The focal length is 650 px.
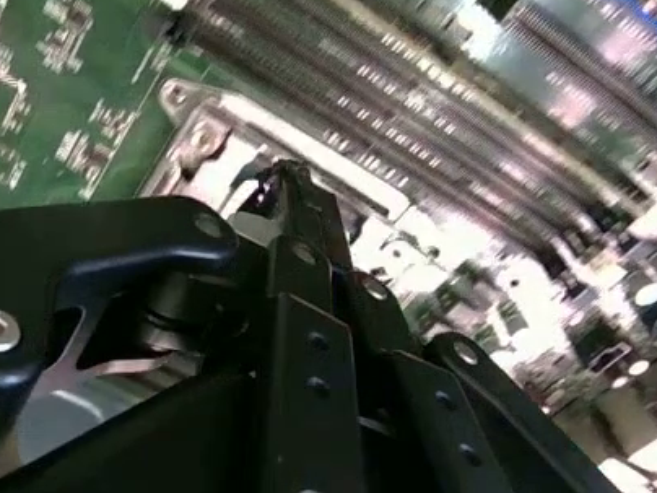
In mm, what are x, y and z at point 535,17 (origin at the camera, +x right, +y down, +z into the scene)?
(51, -57, 166)

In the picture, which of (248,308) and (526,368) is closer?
(248,308)

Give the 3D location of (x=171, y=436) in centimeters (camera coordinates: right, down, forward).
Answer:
(-1.9, 2.3, 7.5)

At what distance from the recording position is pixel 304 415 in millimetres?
79

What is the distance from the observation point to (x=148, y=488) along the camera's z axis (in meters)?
0.067

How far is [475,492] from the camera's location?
0.081 m

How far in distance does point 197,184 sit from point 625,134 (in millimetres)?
125

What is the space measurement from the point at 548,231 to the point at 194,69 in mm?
120

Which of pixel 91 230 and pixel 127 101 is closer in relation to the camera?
pixel 91 230

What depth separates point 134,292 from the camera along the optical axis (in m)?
0.104

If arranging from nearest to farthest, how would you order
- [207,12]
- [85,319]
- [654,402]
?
[85,319], [207,12], [654,402]

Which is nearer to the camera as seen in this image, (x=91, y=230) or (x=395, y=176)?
(x=91, y=230)

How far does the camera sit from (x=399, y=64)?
6.95 inches

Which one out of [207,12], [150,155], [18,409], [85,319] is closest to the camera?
[18,409]

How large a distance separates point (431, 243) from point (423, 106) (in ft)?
0.155

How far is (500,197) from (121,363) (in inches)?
5.31

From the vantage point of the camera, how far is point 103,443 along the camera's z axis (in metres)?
0.069

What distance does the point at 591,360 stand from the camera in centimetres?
23.2

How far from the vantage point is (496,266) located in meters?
0.220

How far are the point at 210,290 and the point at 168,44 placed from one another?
92mm

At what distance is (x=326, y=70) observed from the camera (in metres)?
0.176

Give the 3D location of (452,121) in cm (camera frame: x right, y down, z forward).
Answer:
(3.5, -3.5, 18.7)

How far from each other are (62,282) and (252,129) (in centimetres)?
10.6
